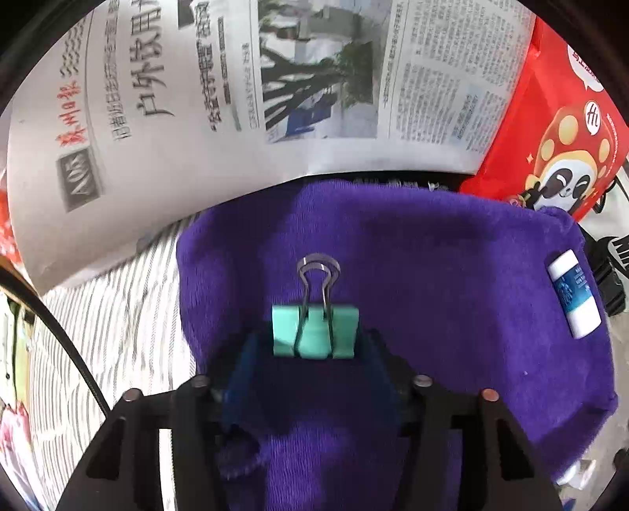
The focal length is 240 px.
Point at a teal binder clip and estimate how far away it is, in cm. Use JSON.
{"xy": [306, 330], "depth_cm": 10.9}
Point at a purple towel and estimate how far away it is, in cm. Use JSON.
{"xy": [444, 272], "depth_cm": 13.6}
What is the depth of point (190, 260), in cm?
11.7
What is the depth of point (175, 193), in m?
0.08
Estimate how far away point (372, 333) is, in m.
0.11
